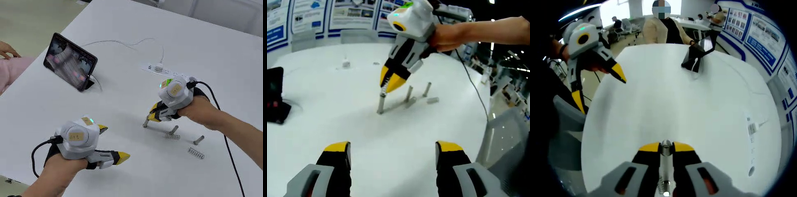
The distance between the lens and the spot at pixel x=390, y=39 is 2326 mm.
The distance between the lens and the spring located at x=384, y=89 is 236 mm.
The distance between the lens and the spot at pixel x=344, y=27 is 1491 mm.
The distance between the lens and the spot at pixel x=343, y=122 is 222 mm.
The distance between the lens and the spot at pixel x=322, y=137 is 174 mm.
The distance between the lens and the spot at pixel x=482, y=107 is 445 mm.
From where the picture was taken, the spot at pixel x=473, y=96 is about 516 mm away.
